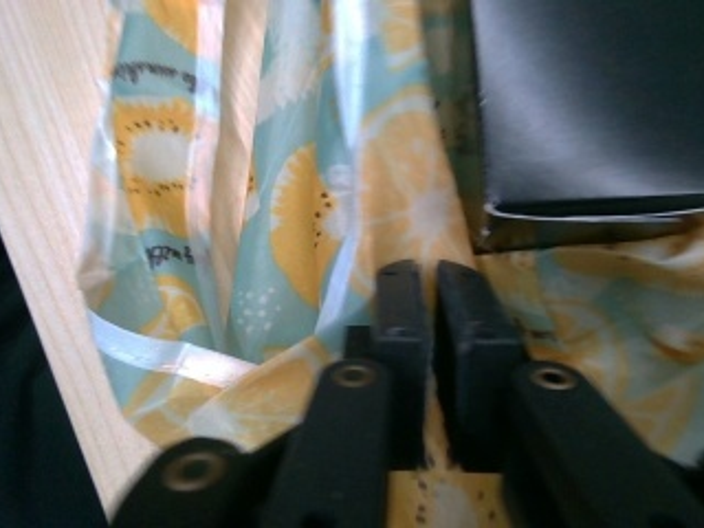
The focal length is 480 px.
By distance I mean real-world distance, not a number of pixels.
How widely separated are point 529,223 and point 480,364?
0.190 ft

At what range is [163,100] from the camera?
0.146m

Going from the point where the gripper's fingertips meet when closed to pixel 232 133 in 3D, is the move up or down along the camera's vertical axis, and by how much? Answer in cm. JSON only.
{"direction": "up", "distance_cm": 4.7}

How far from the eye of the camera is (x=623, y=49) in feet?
0.383

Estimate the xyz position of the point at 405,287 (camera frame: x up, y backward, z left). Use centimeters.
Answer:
(-0.4, -8.9, -1.0)

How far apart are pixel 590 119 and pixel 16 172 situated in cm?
17.5

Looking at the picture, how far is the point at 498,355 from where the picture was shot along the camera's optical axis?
7.2cm

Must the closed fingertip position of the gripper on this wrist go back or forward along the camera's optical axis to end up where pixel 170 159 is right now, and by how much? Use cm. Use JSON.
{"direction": "forward", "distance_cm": 3.2}

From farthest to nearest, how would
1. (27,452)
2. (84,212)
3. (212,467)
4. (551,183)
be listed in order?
(27,452), (84,212), (551,183), (212,467)

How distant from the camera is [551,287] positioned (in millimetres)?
122

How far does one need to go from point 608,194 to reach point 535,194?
0.056ft

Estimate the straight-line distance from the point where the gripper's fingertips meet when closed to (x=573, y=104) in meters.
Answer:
0.061

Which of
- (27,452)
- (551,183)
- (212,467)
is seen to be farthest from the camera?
(27,452)

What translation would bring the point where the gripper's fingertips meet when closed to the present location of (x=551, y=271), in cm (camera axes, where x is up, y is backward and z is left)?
(0.4, -1.2, -3.8)

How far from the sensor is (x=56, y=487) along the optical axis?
0.191 m

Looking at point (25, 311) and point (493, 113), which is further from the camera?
point (25, 311)

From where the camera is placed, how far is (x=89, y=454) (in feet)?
0.464

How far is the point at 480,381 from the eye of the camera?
7.3cm

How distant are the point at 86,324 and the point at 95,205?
3.6 centimetres

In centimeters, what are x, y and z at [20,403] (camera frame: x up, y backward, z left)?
(-5.7, -20.1, 13.4)

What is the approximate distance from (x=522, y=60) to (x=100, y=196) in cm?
12.2

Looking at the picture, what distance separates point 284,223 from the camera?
12.4 cm

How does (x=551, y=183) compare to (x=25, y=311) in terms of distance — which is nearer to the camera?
(x=551, y=183)

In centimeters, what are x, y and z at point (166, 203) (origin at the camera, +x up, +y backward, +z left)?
(1.7, -13.9, 5.3)

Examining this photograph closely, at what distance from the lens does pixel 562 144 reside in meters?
0.114

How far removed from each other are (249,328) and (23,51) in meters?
0.135

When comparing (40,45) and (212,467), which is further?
(40,45)
